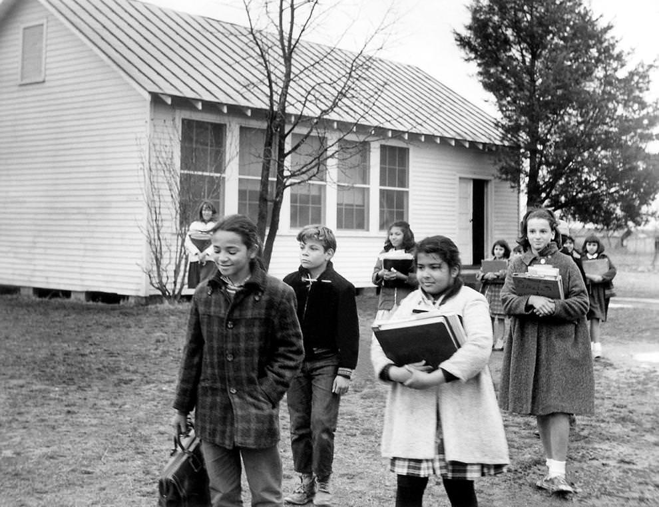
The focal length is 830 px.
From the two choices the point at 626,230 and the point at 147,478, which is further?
the point at 626,230

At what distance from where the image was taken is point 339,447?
20.1ft

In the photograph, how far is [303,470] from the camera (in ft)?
16.0

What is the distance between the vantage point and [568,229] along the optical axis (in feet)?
23.0

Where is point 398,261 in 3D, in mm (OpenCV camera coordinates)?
(611, 74, 7363)

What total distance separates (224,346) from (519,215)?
20300mm

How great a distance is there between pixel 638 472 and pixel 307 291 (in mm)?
2633

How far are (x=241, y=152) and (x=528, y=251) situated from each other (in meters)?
11.0

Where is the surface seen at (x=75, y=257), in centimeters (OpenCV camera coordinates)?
(-490, 8, 1603)

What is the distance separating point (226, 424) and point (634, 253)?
1623 inches

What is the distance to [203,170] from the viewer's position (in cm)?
1511

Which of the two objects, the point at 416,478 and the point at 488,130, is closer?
the point at 416,478

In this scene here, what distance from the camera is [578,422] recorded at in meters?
7.16

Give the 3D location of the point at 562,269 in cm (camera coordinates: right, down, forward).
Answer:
(150, 10, 534)

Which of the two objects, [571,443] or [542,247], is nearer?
[542,247]

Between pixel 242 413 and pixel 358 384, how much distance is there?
5.21 meters

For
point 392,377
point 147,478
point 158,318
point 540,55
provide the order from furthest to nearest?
point 540,55, point 158,318, point 147,478, point 392,377

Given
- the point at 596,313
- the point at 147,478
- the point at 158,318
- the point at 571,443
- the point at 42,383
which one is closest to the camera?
the point at 147,478

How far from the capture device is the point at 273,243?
15016 mm

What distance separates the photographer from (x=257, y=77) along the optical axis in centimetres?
1688

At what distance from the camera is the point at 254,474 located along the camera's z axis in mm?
3695

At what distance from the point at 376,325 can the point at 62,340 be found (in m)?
8.22

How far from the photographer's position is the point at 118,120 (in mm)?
15148
